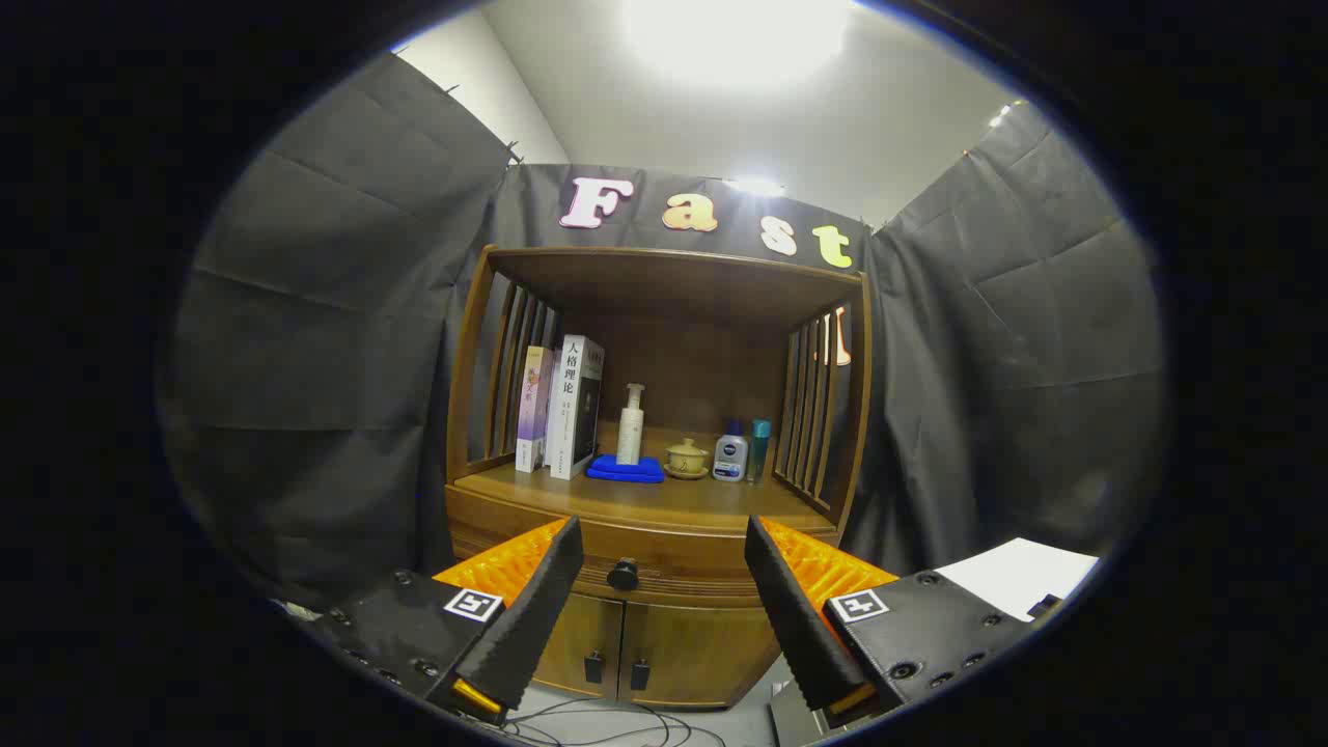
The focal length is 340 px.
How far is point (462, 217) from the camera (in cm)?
91.1
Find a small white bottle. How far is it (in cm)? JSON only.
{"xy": [730, 447], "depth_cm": 63.0}
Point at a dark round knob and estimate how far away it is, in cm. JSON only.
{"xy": [625, 572], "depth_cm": 31.7}
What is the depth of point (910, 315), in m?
1.111
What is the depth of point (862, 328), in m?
0.395
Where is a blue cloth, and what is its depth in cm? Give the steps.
Location: (606, 470)
Endpoints: (589, 466), (661, 470)
Span in pixels = sqrt((661 - 589)**2 + (470 - 466)**2) = 72 px
Real span ~ 12.6 cm
Depth = focal length * real span / span in pixels = 340 * 12.6 / 72 = 59.5 cm
